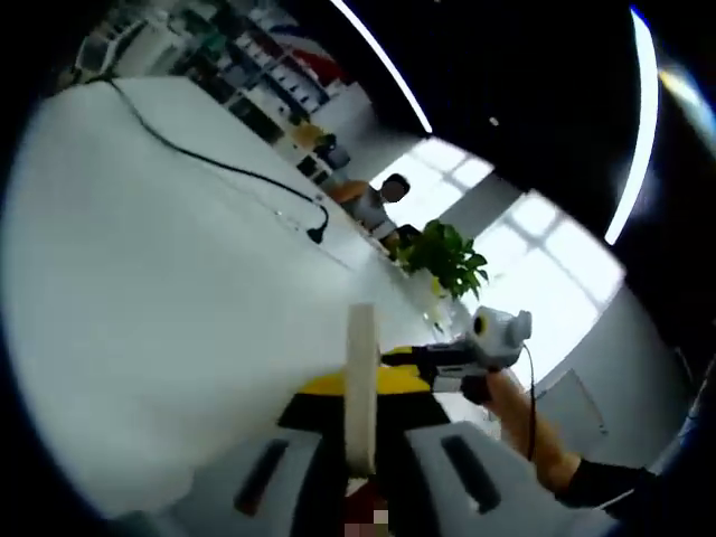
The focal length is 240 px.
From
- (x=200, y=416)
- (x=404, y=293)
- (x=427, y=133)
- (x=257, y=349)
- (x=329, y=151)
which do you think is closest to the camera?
(x=200, y=416)

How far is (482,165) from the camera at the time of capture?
3.011 m

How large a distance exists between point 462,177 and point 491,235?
1.148m

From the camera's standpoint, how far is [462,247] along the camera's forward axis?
0.916 m

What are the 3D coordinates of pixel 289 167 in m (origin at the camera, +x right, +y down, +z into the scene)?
(-0.284, -0.372, 0.799)

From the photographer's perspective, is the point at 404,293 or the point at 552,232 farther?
the point at 552,232

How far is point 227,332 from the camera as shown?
14.0cm

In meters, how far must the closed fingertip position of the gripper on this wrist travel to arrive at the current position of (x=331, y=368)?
0.103

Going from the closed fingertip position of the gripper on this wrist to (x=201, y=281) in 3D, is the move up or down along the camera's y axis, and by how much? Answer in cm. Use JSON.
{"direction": "up", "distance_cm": 3.8}

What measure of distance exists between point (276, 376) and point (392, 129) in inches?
212.00

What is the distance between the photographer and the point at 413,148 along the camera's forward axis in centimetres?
394.0

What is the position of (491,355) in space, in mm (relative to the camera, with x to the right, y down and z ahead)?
(154, 108, 239)

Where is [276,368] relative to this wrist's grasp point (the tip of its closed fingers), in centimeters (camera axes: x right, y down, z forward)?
(-6.3, 2.7, 3.2)

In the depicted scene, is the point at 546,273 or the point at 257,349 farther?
the point at 546,273

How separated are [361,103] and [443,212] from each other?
3192mm

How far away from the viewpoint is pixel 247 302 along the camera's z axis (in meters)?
0.181

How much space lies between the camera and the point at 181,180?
7.52 inches

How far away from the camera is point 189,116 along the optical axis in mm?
294

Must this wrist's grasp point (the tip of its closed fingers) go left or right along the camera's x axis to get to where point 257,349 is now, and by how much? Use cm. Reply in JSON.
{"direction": "left", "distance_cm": 7.7}

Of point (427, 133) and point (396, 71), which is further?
point (427, 133)

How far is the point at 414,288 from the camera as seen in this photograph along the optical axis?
0.974 m

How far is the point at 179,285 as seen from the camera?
0.412 ft

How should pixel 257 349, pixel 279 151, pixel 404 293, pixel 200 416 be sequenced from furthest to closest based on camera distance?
pixel 279 151 → pixel 404 293 → pixel 257 349 → pixel 200 416

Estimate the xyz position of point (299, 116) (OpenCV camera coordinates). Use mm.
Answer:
(-810, -1853, 2415)

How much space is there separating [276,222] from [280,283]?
0.488 ft

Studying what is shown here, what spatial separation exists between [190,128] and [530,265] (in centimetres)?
283.3

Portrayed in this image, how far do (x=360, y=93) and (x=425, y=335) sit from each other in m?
5.100
